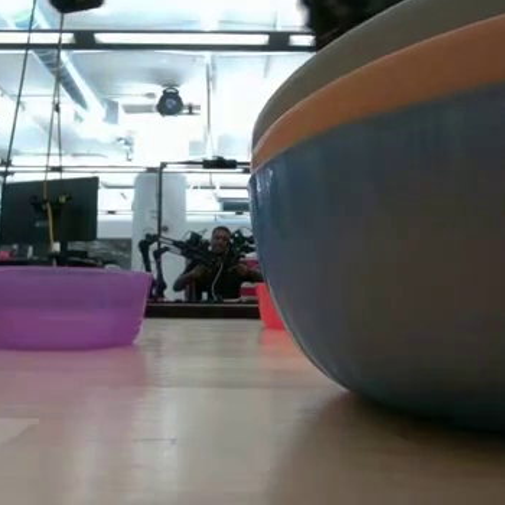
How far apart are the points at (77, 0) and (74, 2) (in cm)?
0.4
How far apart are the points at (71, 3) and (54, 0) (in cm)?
2.2
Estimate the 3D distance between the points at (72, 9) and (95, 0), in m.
0.034
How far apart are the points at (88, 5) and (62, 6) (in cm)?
3.4
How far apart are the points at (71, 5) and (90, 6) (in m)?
0.022
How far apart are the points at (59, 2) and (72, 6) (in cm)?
2.1
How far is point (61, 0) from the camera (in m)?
0.487
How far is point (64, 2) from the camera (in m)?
0.505
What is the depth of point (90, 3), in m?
0.520
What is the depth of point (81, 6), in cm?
51.1
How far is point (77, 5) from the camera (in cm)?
50.6
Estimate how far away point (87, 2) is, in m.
0.515
